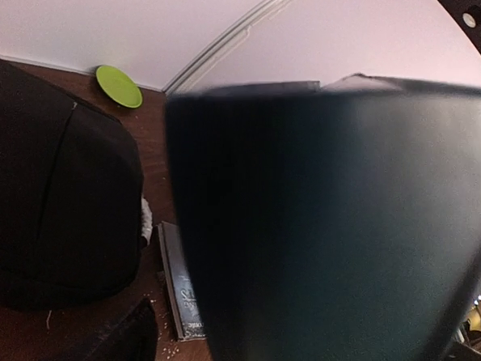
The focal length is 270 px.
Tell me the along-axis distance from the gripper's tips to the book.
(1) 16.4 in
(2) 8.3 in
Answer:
2
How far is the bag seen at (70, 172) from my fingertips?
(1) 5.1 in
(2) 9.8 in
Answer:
2
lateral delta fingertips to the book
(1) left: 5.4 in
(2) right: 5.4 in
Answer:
1
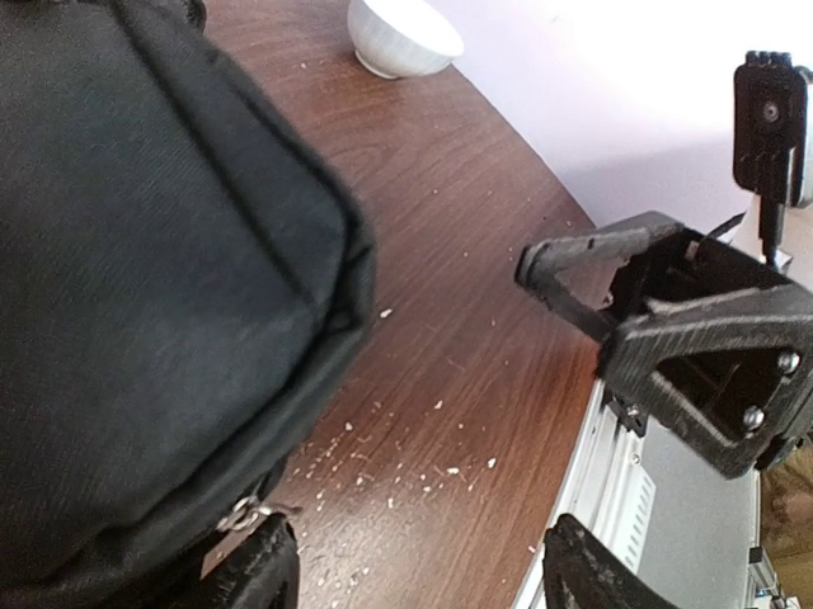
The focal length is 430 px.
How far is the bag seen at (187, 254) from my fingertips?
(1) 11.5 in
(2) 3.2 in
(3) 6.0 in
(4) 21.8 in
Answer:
2
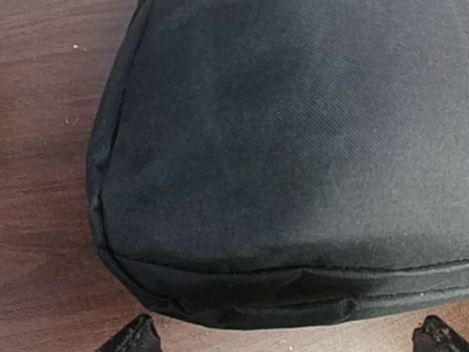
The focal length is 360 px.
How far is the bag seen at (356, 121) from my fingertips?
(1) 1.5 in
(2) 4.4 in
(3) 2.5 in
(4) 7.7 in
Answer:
3
